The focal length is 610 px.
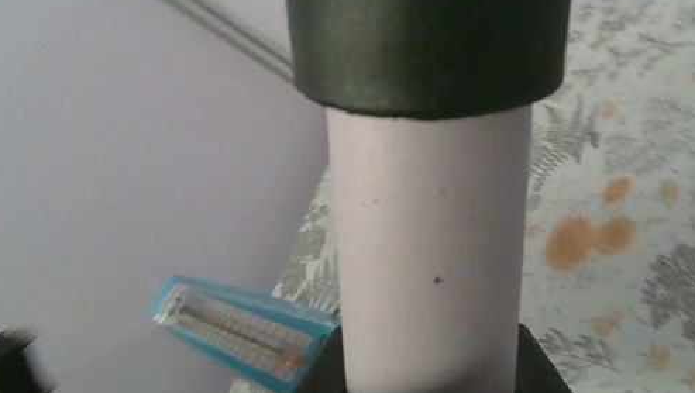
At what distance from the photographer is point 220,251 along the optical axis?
2.823 feet

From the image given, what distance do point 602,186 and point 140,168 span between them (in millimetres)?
586

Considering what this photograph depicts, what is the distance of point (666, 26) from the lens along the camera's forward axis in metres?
0.474

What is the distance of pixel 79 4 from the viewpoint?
787 mm

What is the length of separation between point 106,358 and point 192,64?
1.281ft

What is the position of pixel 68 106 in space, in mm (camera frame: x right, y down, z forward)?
(-335, -112, 775)

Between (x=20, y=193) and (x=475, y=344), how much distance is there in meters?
0.782

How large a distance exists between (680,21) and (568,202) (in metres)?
0.179

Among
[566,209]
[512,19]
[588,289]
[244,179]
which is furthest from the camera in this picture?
[244,179]

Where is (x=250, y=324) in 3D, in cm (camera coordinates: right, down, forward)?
(-7.9, 10.7, 53.5)

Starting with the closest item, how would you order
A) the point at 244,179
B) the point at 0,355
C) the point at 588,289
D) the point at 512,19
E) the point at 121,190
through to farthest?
the point at 512,19, the point at 0,355, the point at 588,289, the point at 121,190, the point at 244,179

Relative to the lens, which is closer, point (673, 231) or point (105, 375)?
point (673, 231)

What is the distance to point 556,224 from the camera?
0.477 m

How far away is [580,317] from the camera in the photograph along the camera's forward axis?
41.9 cm

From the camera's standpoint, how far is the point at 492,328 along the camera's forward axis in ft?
0.207

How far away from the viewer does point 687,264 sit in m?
0.368

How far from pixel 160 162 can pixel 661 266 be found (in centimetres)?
63.9

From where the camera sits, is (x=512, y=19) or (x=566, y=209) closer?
(x=512, y=19)

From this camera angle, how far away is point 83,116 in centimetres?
78.3

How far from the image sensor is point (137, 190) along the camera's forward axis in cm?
80.9

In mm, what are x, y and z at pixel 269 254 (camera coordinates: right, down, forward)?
(-106, 81, 897)

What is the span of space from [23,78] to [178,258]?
0.931 feet

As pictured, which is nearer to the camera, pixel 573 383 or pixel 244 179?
pixel 573 383
